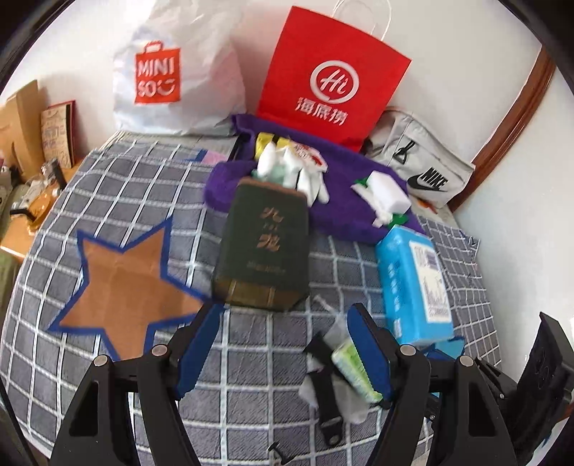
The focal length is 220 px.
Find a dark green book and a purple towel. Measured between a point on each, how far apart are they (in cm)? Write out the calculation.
Dark green book: at (266, 247), depth ≈ 18.4 cm
Purple towel: at (344, 208), depth ≈ 33.6 cm
Difference in the image plane ≈ 12.8 cm
Depth difference = 33.6 - 18.4 = 15.2 cm
Total distance = √(difference in the image plane² + depth difference²) = √(12.8² + 15.2²) = 19.9 cm
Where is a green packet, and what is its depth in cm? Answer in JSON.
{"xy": [353, 366], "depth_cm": 18.6}
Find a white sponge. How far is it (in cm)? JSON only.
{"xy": [389, 190], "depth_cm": 34.3}
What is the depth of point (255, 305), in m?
0.210
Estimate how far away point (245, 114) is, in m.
0.337
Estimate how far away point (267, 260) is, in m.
0.178
